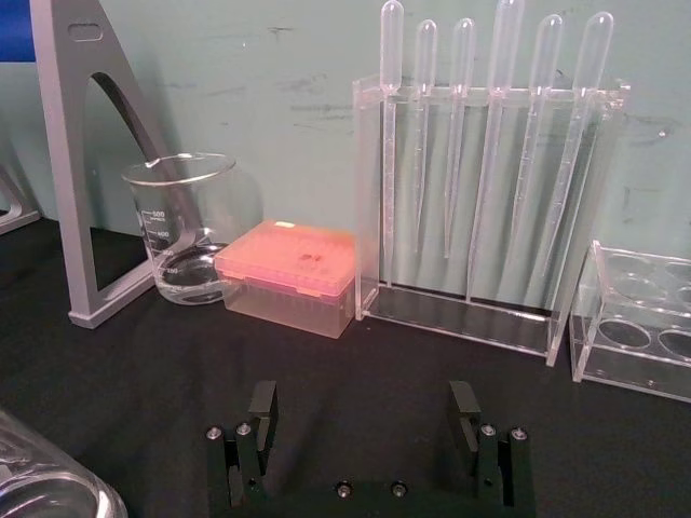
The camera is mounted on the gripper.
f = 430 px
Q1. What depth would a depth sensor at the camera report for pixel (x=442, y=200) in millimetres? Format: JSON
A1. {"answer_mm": 352}

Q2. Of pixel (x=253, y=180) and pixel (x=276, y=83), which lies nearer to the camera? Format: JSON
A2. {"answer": "pixel (x=276, y=83)"}

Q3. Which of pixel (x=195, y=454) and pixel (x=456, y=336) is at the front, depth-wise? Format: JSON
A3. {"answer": "pixel (x=195, y=454)"}

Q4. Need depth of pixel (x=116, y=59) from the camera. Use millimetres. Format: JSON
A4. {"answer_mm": 342}

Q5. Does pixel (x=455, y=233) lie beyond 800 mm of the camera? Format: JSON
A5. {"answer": false}

